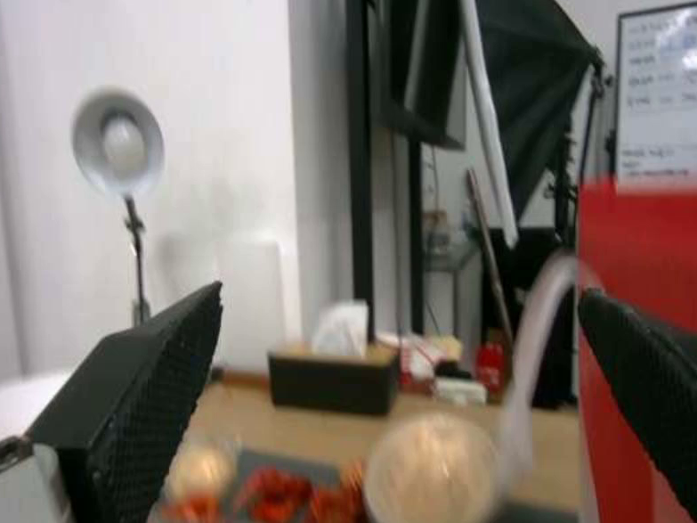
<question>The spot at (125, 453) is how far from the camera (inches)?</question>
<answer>It's 3.0 inches away.</answer>
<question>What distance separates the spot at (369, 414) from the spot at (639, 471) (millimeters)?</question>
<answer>My estimate is 612 millimeters.</answer>
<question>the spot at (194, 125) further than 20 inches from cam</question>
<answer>Yep</answer>
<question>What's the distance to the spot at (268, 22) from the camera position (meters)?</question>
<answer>It's about 0.898 meters away.</answer>
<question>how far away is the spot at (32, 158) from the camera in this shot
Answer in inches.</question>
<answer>It's about 47.7 inches away.</answer>
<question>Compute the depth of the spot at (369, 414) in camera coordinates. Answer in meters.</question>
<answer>0.778 meters.</answer>
